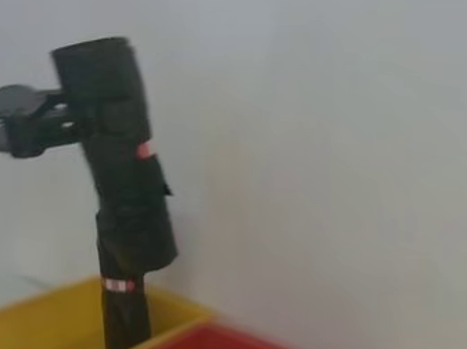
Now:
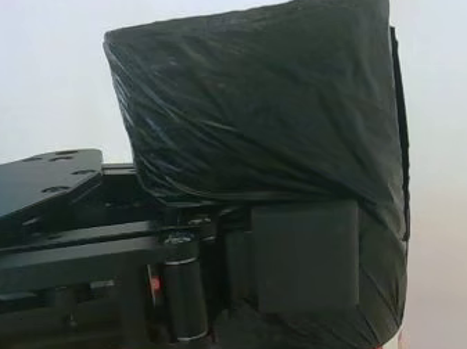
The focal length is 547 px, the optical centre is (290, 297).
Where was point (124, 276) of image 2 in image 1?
moved
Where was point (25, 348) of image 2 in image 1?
moved
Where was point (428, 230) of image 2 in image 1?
[340, 250]
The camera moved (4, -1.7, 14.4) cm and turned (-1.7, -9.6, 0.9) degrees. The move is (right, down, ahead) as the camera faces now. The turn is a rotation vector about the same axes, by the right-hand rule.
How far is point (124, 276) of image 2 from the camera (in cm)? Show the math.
Same point in image 1: it moved, so can't triangulate
Depth by eye ≈ 9.6 cm
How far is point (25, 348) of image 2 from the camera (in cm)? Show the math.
Same point in image 1: it moved, so can't triangulate
Depth by eye ≈ 8.7 cm
